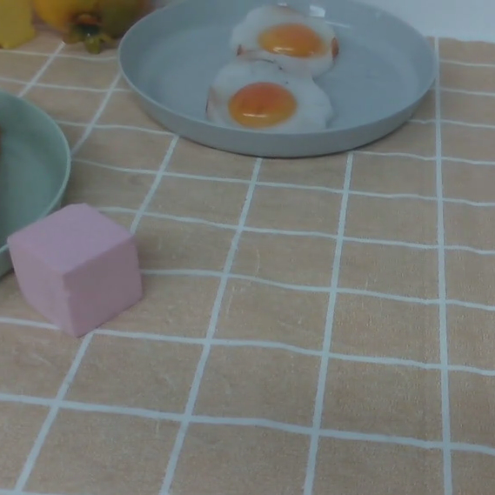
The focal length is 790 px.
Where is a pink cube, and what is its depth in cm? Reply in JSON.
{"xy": [76, 265], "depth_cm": 29.7}
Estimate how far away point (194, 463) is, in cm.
27.6
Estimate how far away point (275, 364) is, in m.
0.31
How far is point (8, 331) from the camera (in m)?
0.32
